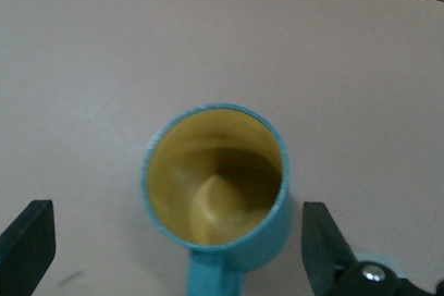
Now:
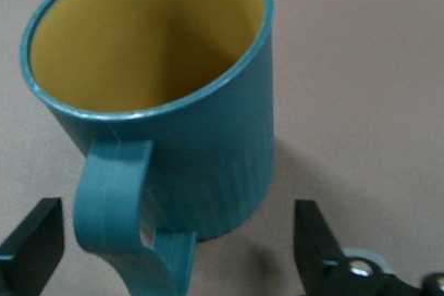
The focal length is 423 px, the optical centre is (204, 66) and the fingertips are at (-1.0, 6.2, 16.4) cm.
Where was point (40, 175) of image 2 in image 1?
[132, 220]
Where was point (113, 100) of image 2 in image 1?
[188, 199]
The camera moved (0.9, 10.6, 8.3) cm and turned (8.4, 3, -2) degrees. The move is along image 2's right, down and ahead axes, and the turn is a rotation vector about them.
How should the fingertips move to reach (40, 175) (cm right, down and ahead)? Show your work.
In image 1: (132, 220)
Lens distortion: small
Without the rotation = (132, 220) rotated by (-8.4, -3, 2) degrees = (96, 294)
Shift in y = 294 - 175 = 119 px
Pixels from centre = 294 - 66 = 228 px
Depth = (focal length · move down - pixels from centre · move ahead) / shift = (423 · 10.6 - 228 · 8.3) / 119 = (4483.8 - 1892.4) / 119 = 2591.4 / 119 = 21.8 cm
Right of the camera = (x - centre x) · depth / focal length = (40 - 204) · 21.8 / 423 = -8.5 cm
Down from the camera = (y - centre y) · depth / focal length = (175 - 66) · 21.8 / 423 = 5.6 cm
From the fingertips = (right, down, depth) - fingertips = (-8.5, 5.6, 21.8) - (-1.0, 6.2, 16.4) = (-7.5, -0.6, 5.4) cm
If I closed now, would that point be between the fingertips? no
